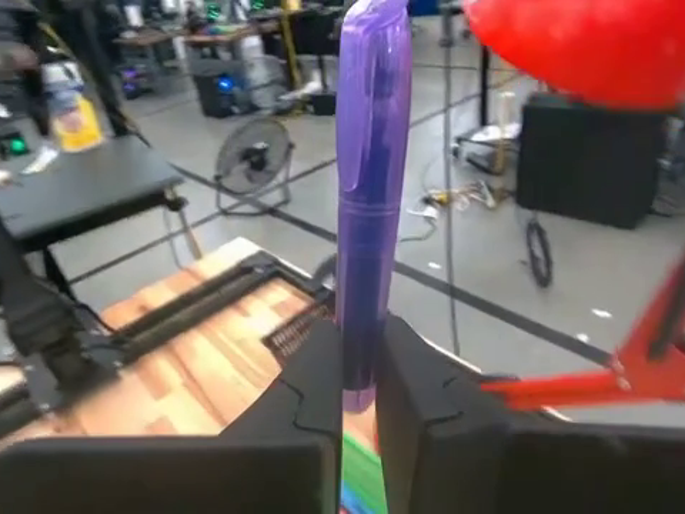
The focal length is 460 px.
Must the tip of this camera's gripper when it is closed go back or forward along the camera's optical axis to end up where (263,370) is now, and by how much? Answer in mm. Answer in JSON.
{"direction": "forward", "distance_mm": 544}

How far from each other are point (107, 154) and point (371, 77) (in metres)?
1.250

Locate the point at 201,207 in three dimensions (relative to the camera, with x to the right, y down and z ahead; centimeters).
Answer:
(-102.8, -35.8, 330.1)

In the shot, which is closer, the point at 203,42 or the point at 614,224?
the point at 614,224

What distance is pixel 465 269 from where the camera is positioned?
2.251 meters

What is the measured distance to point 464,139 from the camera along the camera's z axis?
3.427 metres

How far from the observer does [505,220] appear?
8.474ft

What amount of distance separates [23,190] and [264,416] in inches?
46.87

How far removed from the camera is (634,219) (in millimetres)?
2284

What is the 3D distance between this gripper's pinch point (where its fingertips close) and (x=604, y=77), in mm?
190

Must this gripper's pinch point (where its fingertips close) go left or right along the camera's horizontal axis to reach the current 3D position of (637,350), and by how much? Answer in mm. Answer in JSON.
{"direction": "right", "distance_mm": 182}

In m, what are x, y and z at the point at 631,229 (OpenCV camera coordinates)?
(1.400, -0.134, 2.348)

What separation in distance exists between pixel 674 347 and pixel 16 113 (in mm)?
413

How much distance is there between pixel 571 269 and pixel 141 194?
1.898m

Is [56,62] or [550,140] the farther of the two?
[550,140]

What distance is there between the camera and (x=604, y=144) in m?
2.213

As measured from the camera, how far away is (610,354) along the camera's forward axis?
171.0 centimetres

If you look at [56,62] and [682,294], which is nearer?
[682,294]

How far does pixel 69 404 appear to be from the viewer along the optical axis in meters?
0.626

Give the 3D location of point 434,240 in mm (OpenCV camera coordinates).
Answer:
(485, -86, 2512)

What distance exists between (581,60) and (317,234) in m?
2.535

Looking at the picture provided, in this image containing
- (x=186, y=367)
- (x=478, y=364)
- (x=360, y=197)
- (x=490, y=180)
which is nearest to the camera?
(x=360, y=197)

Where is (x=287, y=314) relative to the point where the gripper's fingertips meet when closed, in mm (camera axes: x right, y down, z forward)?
(-93, 76, 645)

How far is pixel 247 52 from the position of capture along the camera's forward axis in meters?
5.574

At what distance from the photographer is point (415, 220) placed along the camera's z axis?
2.719 m

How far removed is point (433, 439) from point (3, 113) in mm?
318

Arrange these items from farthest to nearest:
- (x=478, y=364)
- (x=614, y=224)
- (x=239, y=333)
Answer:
(x=614, y=224)
(x=478, y=364)
(x=239, y=333)
